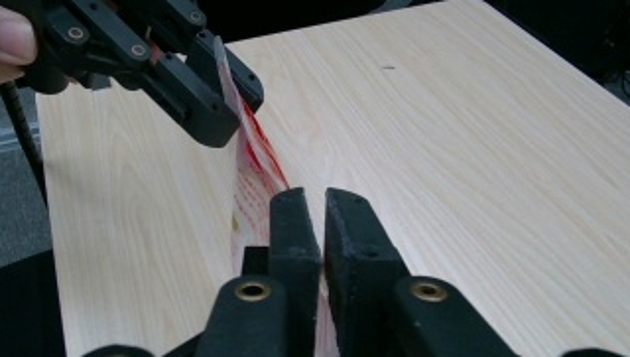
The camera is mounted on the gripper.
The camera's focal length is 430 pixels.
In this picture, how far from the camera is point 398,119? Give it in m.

around 0.452 meters

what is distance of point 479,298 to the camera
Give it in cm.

around 32.9 centimeters

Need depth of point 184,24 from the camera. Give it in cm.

around 22.1 centimeters

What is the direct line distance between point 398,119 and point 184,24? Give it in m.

around 0.278 meters

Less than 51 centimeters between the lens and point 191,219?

yes

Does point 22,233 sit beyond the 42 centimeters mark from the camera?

yes

